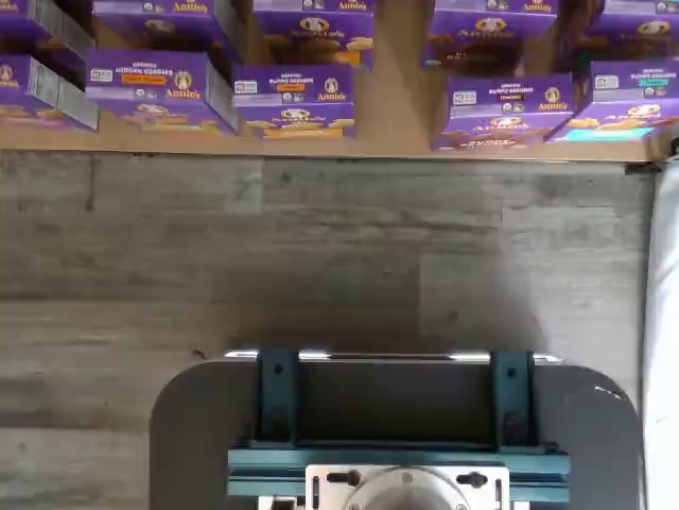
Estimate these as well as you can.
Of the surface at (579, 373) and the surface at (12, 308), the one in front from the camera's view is the surface at (579, 373).
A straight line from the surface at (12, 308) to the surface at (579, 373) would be 84 centimeters long.
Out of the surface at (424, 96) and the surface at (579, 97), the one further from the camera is the surface at (424, 96).
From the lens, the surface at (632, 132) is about 85 centimeters away.
